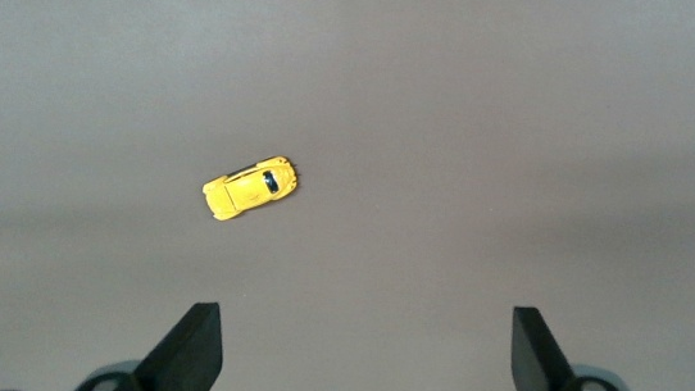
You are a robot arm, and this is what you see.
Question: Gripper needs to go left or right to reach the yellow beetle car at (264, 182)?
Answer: left

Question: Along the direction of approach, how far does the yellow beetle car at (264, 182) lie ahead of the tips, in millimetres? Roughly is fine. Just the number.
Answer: 378

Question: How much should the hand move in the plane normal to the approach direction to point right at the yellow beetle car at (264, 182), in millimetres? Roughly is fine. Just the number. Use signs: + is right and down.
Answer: -137, 34

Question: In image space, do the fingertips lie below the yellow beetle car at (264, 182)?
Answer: yes

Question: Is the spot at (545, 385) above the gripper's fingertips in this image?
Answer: no

